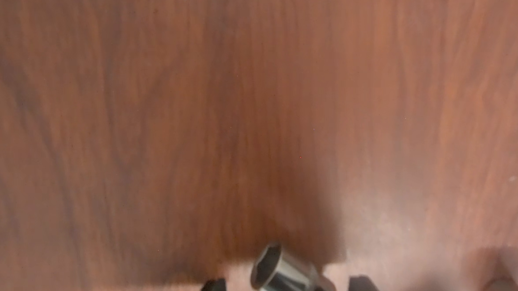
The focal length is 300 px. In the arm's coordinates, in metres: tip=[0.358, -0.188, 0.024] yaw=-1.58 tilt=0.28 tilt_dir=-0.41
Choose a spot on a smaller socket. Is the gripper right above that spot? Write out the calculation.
Smaller socket: at (285, 278)
Going straight down, the gripper lands at: (290, 286)
Gap right in the picture ~ -0.002 m
Gap up in the picture ~ 0.006 m
Picture right, in the arm's axes = (cos(yaw), sin(yaw)) = (cos(-1.58), sin(-1.58)) = (-0.009, -1.000)
Picture up, in the arm's axes = (-sin(yaw), cos(yaw)) = (1.000, -0.009)
Move = gap right * picture right + gap up * picture up = -0.002 * (-0.009, -1.000) + 0.006 * (1.000, -0.009) = (0.006, 0.002) m
Target = tip + move = (0.358, -0.188) + (0.006, 0.002) = (0.364, -0.186) m
Length of the move = sqrt(0.006**2 + 0.002**2) = 0.006 m
Lined up (within 0.02 m)? 0.006 < 0.02, so yes
